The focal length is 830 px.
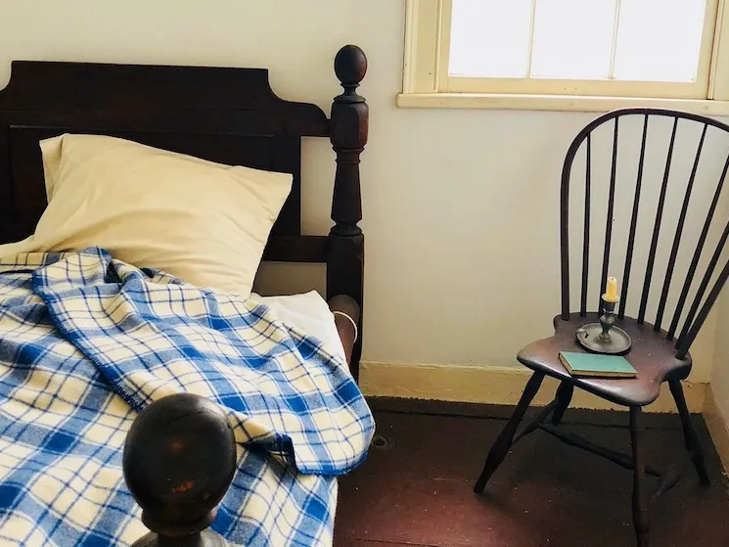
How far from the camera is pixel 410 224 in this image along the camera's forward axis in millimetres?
2334

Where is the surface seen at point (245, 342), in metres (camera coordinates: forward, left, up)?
(1.69, 0.25, -0.14)

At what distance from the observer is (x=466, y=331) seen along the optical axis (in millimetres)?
2427

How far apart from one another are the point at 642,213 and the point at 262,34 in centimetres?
114

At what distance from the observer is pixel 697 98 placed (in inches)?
87.4

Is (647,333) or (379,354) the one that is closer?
(647,333)

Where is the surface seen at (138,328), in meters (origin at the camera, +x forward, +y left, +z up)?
(1.61, 0.44, -0.11)

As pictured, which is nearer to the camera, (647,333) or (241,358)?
(241,358)

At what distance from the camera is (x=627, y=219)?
229 centimetres

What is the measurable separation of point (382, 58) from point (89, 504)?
4.82 ft

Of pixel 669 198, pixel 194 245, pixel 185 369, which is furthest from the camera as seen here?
pixel 669 198

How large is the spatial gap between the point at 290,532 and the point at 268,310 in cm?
68

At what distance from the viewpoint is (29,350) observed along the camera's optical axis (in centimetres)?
146

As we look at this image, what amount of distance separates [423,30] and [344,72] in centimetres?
27

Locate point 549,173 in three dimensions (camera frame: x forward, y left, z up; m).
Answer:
(2.27, -0.51, 0.27)

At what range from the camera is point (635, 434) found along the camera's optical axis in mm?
1801

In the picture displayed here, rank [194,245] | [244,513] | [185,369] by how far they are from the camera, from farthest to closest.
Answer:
[194,245] → [185,369] → [244,513]

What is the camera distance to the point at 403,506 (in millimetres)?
2014

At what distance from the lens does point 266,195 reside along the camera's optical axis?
2.09 metres

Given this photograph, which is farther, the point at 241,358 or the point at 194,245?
the point at 194,245

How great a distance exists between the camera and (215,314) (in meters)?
1.76

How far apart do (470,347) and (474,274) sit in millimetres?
229

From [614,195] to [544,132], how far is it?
0.82ft
